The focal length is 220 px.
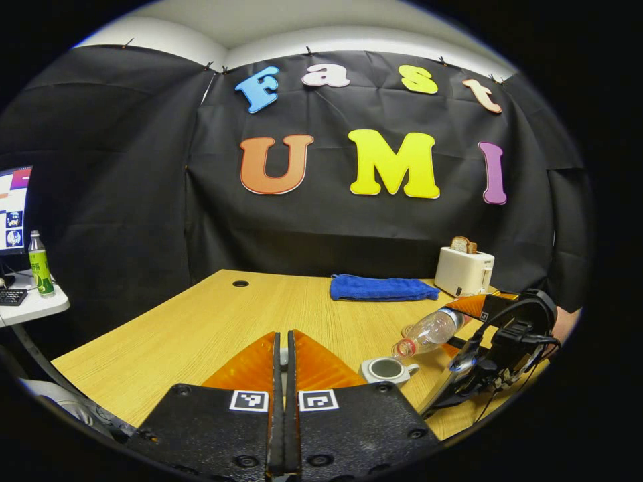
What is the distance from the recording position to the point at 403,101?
0.690 metres

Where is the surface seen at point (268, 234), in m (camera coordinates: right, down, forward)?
(-0.200, -0.028, 0.791)

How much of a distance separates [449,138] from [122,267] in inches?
54.53

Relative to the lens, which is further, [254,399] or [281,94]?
[281,94]

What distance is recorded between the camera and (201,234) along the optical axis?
0.830m

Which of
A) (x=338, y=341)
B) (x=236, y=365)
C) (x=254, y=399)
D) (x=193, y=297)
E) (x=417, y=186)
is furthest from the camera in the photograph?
(x=417, y=186)

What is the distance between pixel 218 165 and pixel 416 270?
3.088 ft

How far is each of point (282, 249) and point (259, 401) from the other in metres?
0.745

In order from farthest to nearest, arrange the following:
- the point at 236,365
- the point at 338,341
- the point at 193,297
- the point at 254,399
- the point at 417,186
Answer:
the point at 417,186 → the point at 193,297 → the point at 338,341 → the point at 236,365 → the point at 254,399

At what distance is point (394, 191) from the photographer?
0.725 m

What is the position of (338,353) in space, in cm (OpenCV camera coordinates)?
(3.7, 21.8, 32.0)

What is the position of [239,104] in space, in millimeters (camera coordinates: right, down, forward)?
(-367, -776, 799)

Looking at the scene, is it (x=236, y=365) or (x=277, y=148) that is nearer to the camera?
(x=236, y=365)

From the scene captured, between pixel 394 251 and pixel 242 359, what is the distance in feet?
2.335

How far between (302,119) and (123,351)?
1.028m

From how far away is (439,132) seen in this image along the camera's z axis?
671 mm

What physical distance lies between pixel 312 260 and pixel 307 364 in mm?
683

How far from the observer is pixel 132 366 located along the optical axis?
0.160 metres

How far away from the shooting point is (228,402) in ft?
0.175

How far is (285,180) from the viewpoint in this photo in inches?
30.86

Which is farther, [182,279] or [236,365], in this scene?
[182,279]

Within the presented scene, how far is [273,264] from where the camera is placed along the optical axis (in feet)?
2.648

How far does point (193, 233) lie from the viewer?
2.673ft
